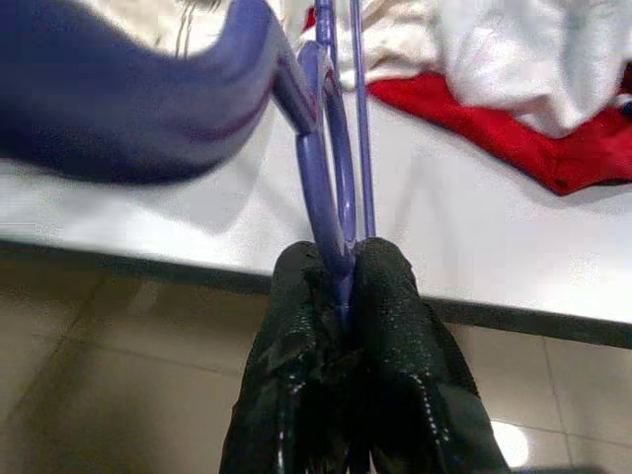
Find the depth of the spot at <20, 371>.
856 mm
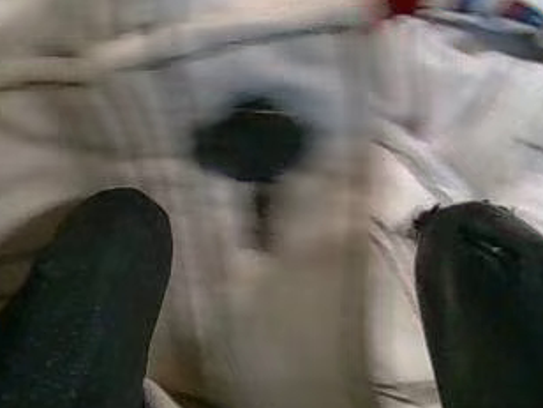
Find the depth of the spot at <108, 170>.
104 mm
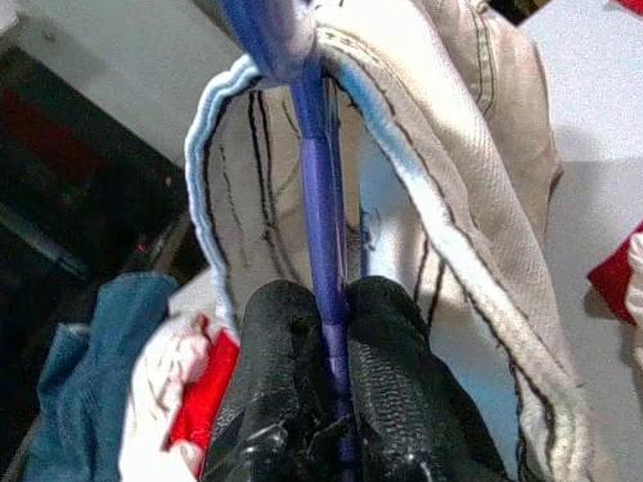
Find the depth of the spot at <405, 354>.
71 mm
